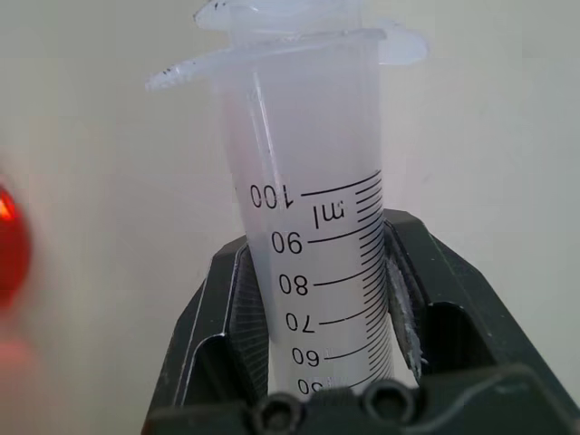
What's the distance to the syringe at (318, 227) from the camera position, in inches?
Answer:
Approx. 2.8 inches
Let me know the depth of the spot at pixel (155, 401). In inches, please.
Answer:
Approx. 2.2 inches
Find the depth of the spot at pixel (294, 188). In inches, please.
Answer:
Approx. 2.7 inches
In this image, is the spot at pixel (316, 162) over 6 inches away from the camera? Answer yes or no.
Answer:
No
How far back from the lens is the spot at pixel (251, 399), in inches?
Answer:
Approx. 2.6 inches
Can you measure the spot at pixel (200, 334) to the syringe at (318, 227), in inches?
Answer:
Approx. 1.2 inches
